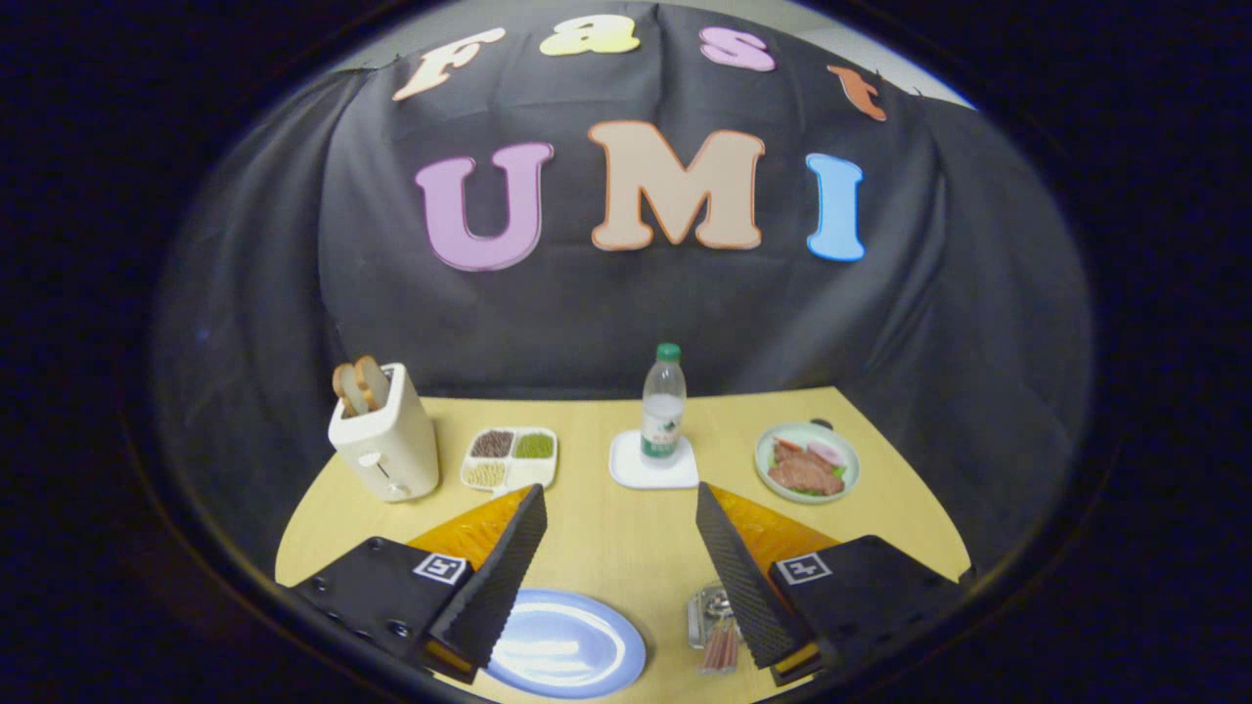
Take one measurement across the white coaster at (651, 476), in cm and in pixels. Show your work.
Real span ≈ 13.5 cm
Opposite edges: (609, 460), (694, 460)
Apparent span = 694 − 609 = 85 px
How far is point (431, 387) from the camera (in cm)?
69.2
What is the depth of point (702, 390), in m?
0.729
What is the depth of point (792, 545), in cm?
8.1
